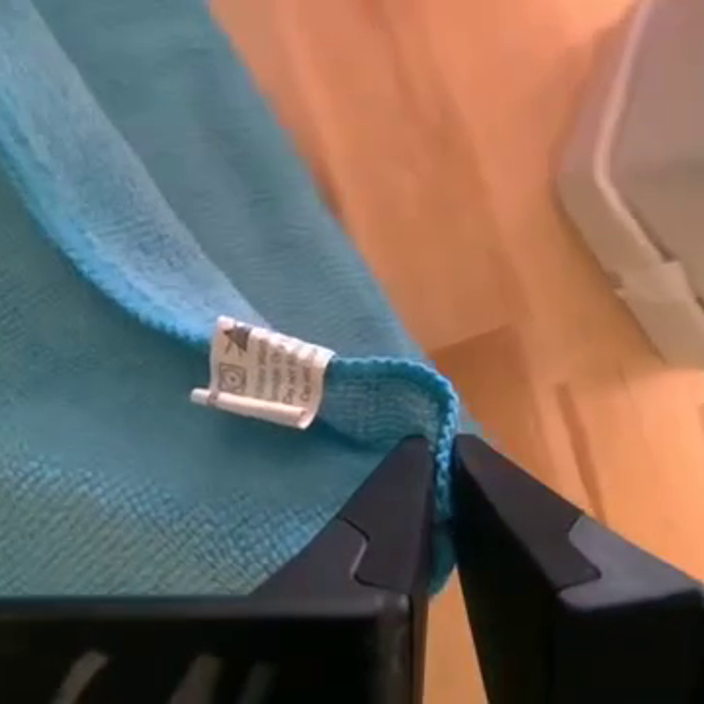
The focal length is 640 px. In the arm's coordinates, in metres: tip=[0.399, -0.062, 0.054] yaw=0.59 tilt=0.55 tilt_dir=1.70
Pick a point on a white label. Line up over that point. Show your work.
White label: at (266, 368)
Going straight down, the gripper lands at: (368, 453)
Error right in the image ~ -0.029 m
Error up in the image ~ 0.018 m
Image right, in the arm's axes = (cos(yaw), sin(yaw)) = (cos(0.59), sin(0.59)) = (0.831, 0.556)
Image up, in the arm's axes = (-sin(yaw), cos(yaw)) = (-0.556, 0.831)
Move = error right * image right + error up * image up = -0.029 * (0.831, 0.556) + 0.018 * (-0.556, 0.831) = (-0.034, -0.001) m
New position = tip + move = (0.399, -0.062) + (-0.034, -0.001) = (0.365, -0.063) m
Length of the move = sqrt((-0.034)**2 + (-0.001)**2) = 0.034 m
Already lined up (within 0.02 m)? 0.034 >= 0.02, so no
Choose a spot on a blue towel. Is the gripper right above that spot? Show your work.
Blue towel: at (32, 196)
Going straight down, the gripper lands at: (368, 453)
Error right in the image ~ -0.079 m
Error up in the image ~ 0.055 m
Image right, in the arm's axes = (cos(yaw), sin(yaw)) = (cos(0.59), sin(0.59)) = (0.831, 0.556)
Image up, in the arm's axes = (-sin(yaw), cos(yaw)) = (-0.556, 0.831)
Move = error right * image right + error up * image up = -0.079 * (0.831, 0.556) + 0.055 * (-0.556, 0.831) = (-0.096, 0.002) m
New position = tip + move = (0.399, -0.062) + (-0.096, 0.002) = (0.303, -0.060) m
Length of the move = sqrt((-0.096)**2 + 0.002**2) = 0.096 m
Lined up (within 0.02 m)? 0.096 >= 0.02, so no
